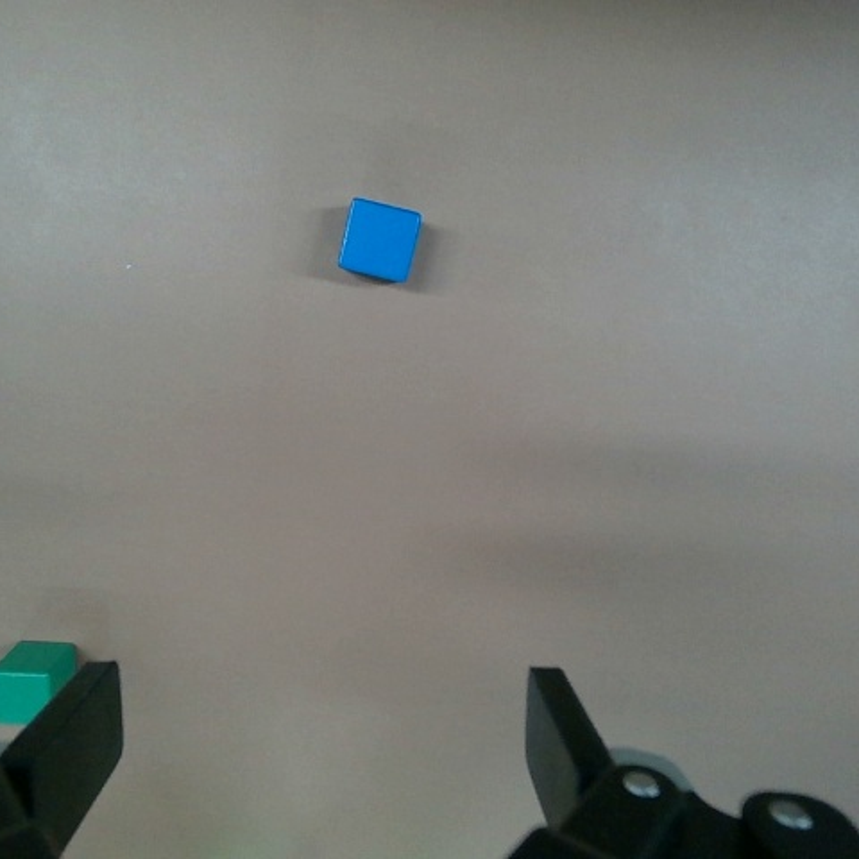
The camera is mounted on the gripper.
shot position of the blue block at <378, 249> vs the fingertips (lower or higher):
Higher.
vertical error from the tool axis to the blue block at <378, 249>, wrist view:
149 millimetres up.
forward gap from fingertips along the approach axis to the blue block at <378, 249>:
338 millimetres.
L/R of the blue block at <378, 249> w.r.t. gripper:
Right.
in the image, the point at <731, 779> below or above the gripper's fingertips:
Below.
